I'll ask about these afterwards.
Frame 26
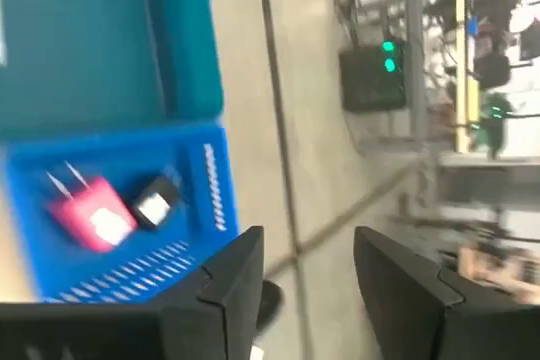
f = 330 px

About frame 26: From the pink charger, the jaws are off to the right as seen in the photo.
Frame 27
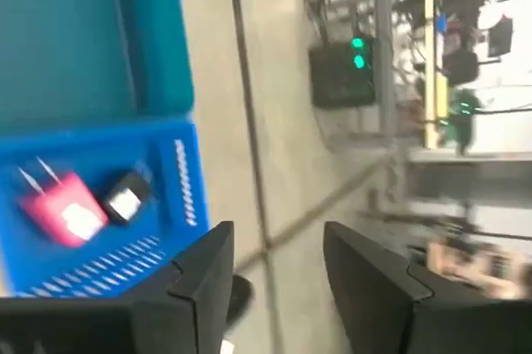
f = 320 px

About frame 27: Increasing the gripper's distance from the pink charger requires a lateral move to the right.
